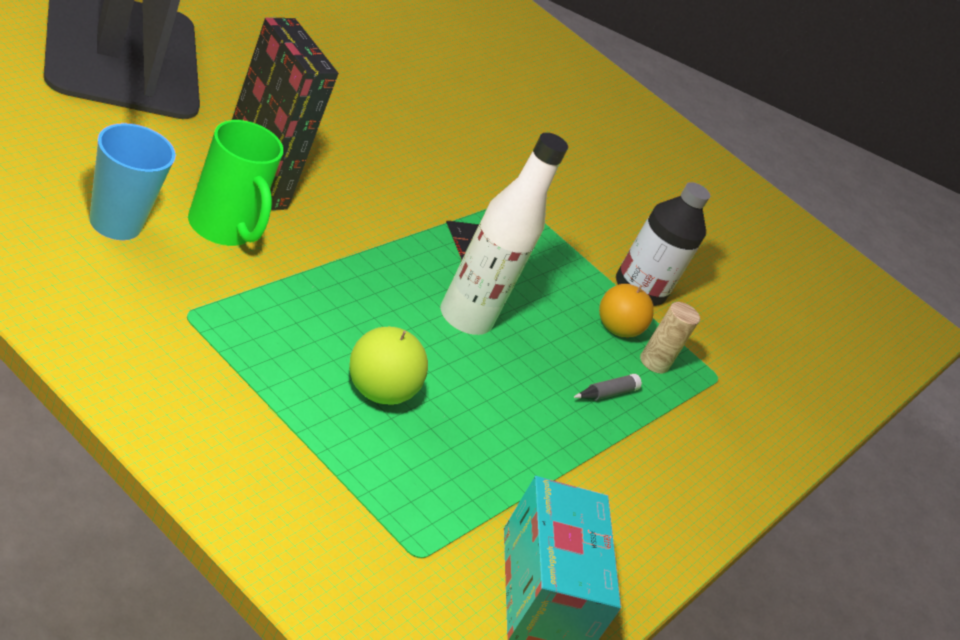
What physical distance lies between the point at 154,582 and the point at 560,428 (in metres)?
1.065

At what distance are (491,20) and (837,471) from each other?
157.7 cm

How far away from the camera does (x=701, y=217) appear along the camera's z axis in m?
1.562

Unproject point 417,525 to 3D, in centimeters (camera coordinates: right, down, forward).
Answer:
(-5.5, 18.1, 121.7)

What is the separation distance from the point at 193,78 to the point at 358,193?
0.775ft

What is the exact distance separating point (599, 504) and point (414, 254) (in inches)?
16.44

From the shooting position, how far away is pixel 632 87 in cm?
203.3

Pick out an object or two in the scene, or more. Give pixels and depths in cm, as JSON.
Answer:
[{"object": "box", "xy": [286, 97], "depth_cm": 139.8}, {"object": "marker", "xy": [611, 387], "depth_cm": 144.4}]

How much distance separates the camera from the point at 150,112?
5.001ft

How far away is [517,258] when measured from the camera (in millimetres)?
1388

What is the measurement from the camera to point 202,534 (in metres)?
1.122

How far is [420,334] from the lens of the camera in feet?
4.644

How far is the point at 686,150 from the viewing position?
194.9 centimetres

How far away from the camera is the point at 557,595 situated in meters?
1.123

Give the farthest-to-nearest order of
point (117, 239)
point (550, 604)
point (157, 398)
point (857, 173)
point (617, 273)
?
point (857, 173) → point (617, 273) → point (117, 239) → point (157, 398) → point (550, 604)

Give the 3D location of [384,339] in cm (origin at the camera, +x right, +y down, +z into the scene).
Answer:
(-8.8, 1.8, 128.2)

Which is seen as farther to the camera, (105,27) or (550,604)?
(105,27)
